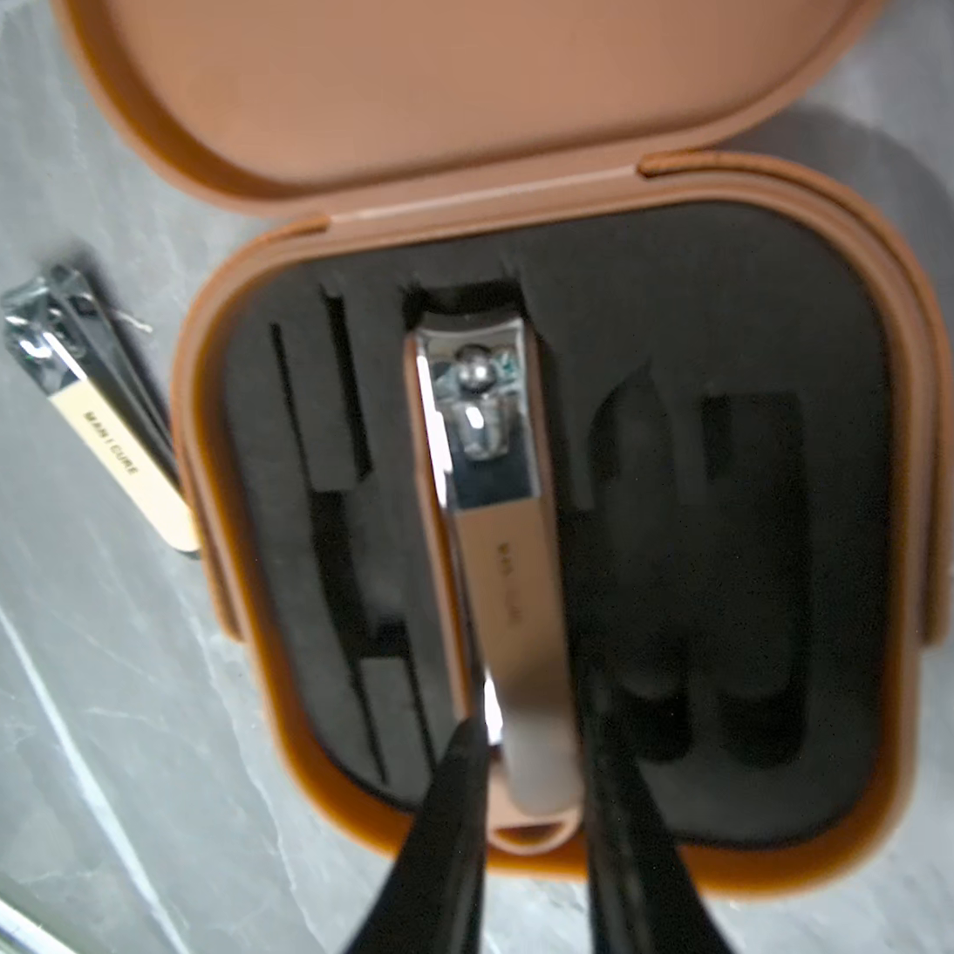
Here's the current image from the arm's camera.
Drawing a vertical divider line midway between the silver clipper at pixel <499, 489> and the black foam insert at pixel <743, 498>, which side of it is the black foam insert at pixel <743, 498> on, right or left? right
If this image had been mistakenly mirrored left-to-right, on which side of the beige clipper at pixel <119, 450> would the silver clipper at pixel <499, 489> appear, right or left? left
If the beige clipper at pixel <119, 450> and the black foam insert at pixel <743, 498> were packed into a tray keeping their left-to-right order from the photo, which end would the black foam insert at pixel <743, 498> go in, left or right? right
